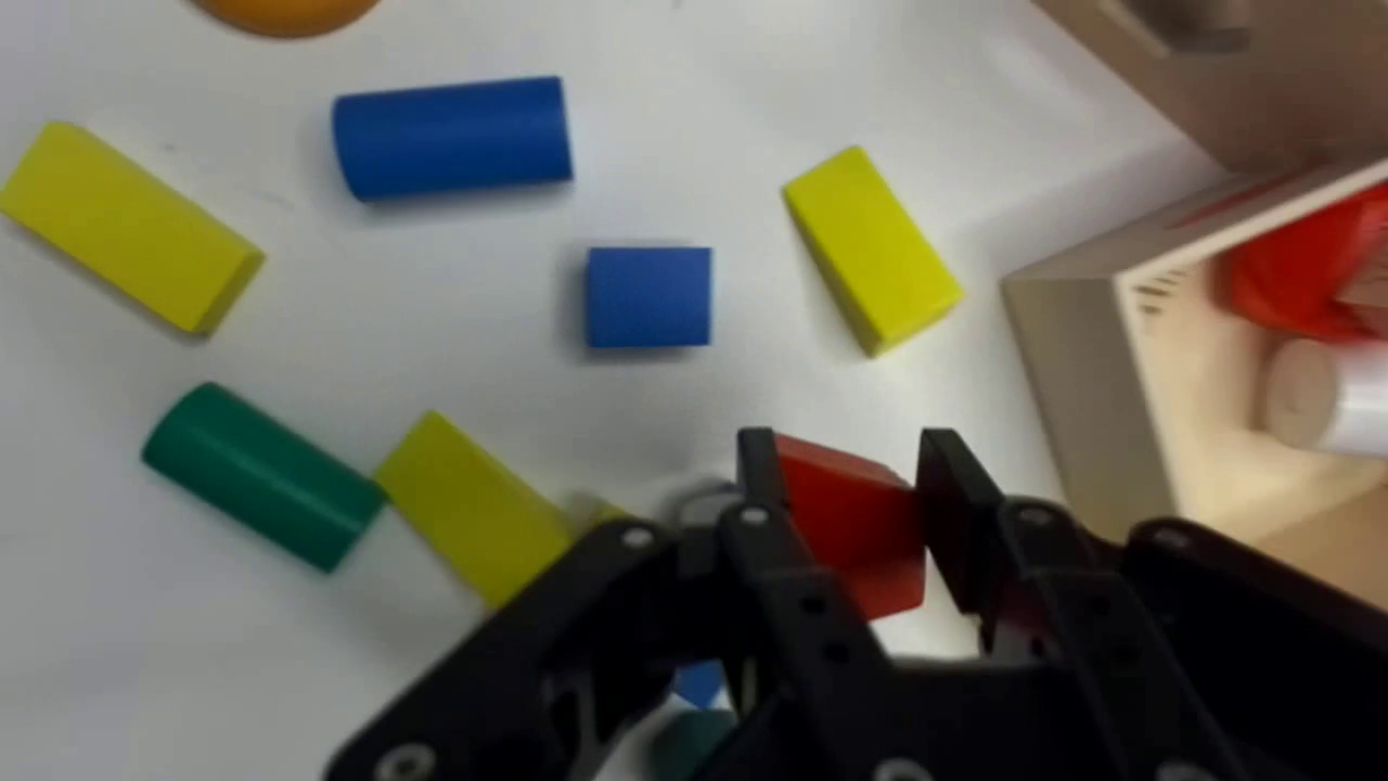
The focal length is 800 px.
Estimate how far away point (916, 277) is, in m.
0.240
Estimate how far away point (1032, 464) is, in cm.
27.7
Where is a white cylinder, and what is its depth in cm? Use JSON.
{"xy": [1327, 378], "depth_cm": 24.9}
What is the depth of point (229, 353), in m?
0.235
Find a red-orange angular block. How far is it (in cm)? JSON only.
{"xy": [855, 516], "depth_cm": 16.5}
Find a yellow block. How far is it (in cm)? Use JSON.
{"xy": [79, 196], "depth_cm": 21.3}
